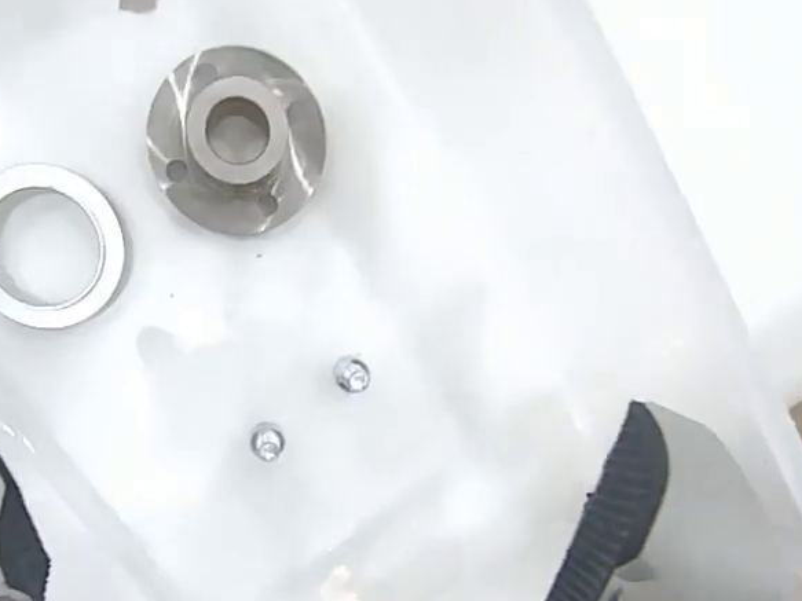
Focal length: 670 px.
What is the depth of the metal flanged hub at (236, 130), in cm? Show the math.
Real size ≈ 6.4 cm
Opposite edges: (236, 47), (236, 234)
Size in pixels = 234 - 47 = 187 px
Distance from the camera = focal length * real size / size in pixels = 670 * 6.4 / 187 = 22.9 cm
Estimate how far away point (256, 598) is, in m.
0.26
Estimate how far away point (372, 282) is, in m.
0.24
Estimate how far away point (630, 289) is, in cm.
25.5
